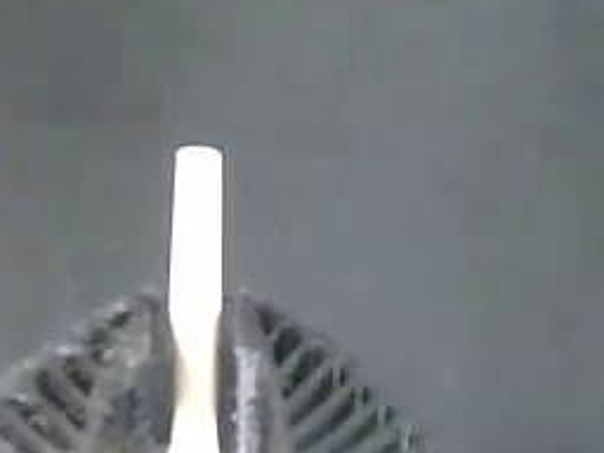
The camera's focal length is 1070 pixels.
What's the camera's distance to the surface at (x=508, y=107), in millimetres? Depth: 279 millimetres.
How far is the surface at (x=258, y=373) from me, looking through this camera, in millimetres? 115 millimetres, roughly.
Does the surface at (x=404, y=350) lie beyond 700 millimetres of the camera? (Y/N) N
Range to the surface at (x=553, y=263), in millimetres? The camera is 289 millimetres from the surface at (x=553, y=263).
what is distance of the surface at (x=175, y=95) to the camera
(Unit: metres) 0.262 metres from the camera.
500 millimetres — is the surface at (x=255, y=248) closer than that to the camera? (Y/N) Y
